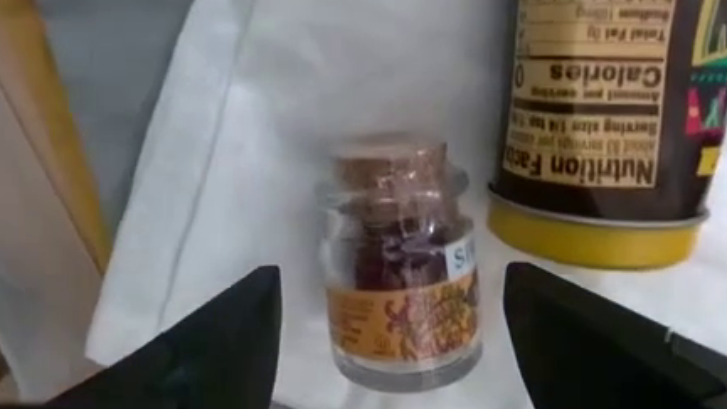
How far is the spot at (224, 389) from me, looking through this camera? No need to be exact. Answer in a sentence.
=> Its depth is about 71 mm.
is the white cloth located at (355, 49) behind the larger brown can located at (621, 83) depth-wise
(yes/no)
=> Yes
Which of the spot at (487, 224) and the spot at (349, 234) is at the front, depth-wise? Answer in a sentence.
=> The spot at (349, 234) sits closer.
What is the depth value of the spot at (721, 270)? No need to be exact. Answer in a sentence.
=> I'd say 158 mm.
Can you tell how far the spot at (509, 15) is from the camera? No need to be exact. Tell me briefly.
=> Maybe 141 mm.
